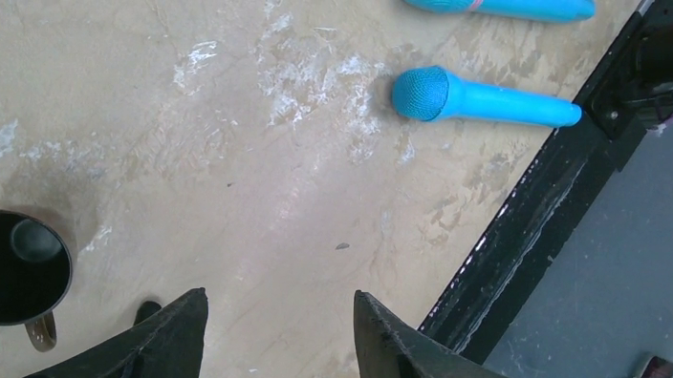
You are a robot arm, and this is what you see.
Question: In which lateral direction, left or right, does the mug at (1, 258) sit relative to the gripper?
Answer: Left.

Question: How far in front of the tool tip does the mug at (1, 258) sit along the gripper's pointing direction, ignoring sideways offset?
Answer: 9.3 centimeters.

